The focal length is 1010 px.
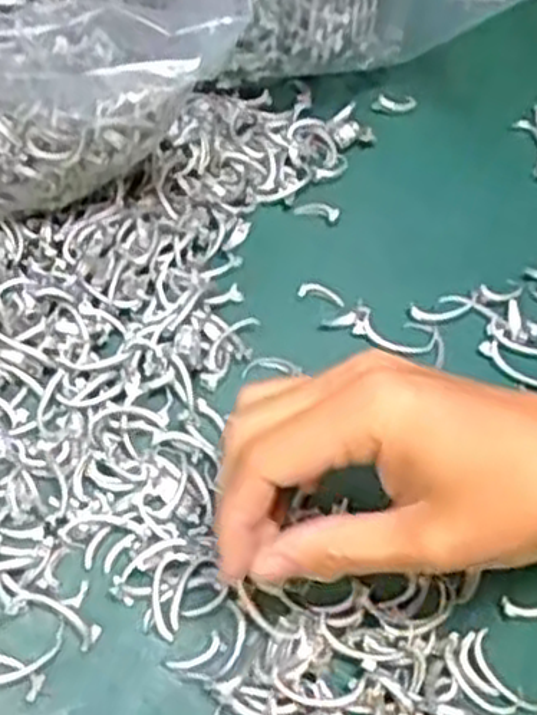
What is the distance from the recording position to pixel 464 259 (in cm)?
43.9

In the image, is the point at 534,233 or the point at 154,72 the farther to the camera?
the point at 534,233

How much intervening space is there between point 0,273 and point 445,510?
0.208 m

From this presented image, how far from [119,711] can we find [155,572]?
0.047m

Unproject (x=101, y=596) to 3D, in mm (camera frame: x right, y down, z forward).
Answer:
(-57, 81, 339)

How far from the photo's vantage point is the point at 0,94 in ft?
1.231

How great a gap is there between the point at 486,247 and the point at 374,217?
0.050m

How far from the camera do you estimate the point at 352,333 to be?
0.412 metres

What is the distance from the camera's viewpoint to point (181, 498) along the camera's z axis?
36.3 cm

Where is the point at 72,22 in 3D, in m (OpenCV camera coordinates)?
(-0.075, -0.129, 0.387)

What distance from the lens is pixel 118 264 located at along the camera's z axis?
16.34 inches

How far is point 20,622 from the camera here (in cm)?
33.2

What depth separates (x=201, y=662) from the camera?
0.328 meters

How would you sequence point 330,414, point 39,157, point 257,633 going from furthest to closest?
1. point 39,157
2. point 257,633
3. point 330,414

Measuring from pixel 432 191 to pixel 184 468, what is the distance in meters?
0.186

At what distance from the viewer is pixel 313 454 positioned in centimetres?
28.4

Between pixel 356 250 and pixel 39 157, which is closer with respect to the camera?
pixel 39 157

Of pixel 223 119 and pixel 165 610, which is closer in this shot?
pixel 165 610

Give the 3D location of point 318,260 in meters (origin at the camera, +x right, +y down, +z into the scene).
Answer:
(0.021, -0.041, 0.433)

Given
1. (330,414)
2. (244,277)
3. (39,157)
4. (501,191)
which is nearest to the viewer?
(330,414)

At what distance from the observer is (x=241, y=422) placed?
308 mm

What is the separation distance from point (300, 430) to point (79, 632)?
111mm

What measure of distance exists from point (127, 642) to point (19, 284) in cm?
14.8
